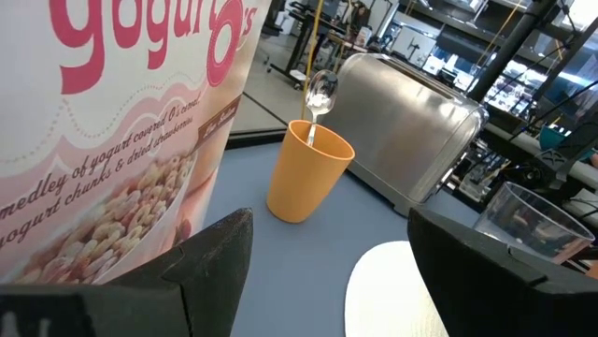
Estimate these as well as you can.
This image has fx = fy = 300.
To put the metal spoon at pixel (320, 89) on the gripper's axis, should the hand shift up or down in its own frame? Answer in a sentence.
To aim directly at the metal spoon at pixel (320, 89), the end effector must shift, in its own frame, up.
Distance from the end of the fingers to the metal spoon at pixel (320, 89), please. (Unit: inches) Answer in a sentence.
Measured at the fingertips, my distance to the metal spoon at pixel (320, 89) is 10.8 inches.
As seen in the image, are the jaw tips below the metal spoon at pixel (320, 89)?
Yes.
